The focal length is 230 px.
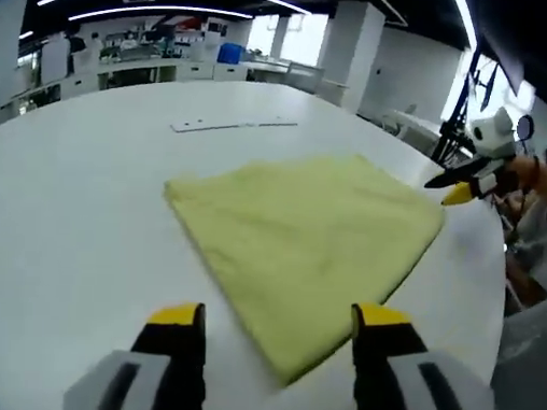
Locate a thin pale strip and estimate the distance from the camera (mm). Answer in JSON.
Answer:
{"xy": [234, 125], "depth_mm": 445}

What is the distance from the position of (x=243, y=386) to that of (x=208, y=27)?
5.65 metres

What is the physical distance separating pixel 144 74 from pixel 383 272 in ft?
11.14

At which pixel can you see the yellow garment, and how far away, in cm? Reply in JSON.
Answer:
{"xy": [298, 232], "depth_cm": 22.2}

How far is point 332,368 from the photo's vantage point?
0.12 m

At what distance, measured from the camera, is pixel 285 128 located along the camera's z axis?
496mm

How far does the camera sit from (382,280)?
0.19 meters

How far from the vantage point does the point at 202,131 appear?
0.39 metres

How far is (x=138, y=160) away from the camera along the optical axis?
0.28 meters

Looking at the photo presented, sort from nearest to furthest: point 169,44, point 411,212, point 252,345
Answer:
point 252,345 → point 411,212 → point 169,44

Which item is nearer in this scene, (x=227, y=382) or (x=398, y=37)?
(x=227, y=382)

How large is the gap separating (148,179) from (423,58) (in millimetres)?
5477

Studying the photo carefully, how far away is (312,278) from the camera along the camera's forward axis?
182mm

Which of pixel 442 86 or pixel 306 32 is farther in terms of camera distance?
pixel 306 32

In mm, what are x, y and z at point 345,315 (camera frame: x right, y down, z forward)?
(56, 87, 158)

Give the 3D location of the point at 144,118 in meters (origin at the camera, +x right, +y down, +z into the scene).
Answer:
(-0.278, -0.188, 0.411)

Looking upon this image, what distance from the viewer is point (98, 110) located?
43.6 cm

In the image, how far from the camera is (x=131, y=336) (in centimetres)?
11.1

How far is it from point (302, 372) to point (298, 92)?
1125mm
